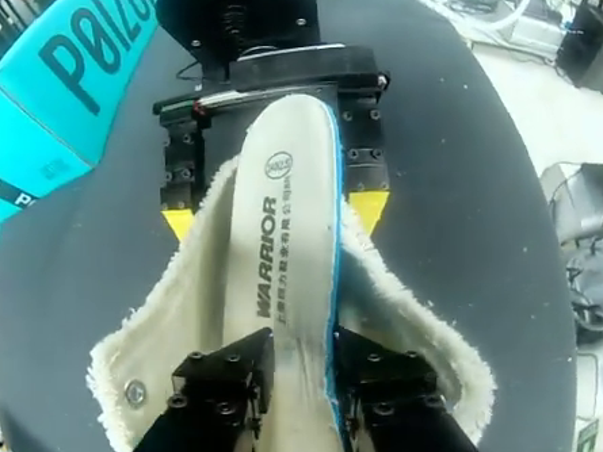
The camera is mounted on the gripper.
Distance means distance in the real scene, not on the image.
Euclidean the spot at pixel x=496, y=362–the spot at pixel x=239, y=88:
20.8 centimetres
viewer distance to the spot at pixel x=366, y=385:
7.3 centimetres
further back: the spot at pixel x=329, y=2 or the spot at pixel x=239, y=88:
The spot at pixel x=329, y=2
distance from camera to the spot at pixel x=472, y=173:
16.7 centimetres
